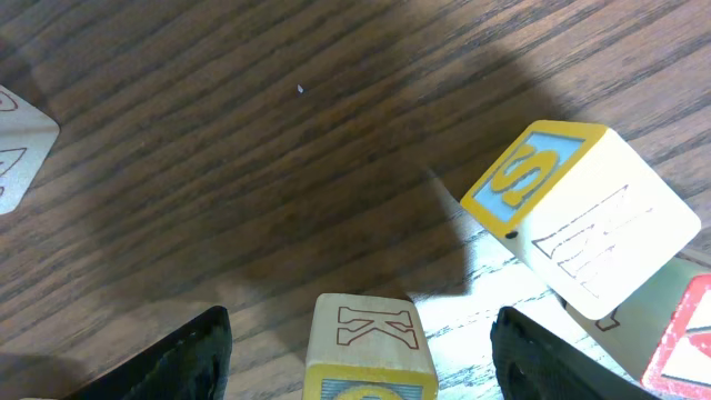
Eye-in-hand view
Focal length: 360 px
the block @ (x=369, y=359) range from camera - 0.08 meters.
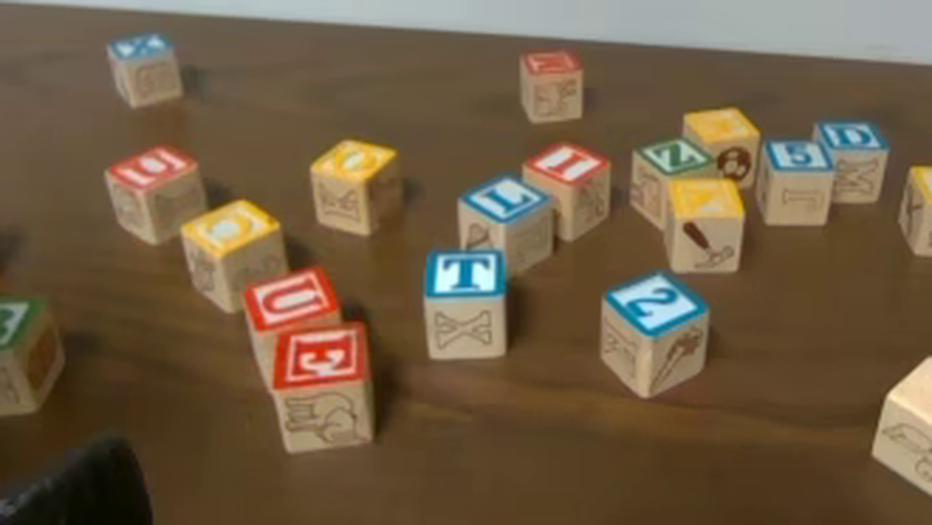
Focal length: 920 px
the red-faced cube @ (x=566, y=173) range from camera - 0.42 meters.
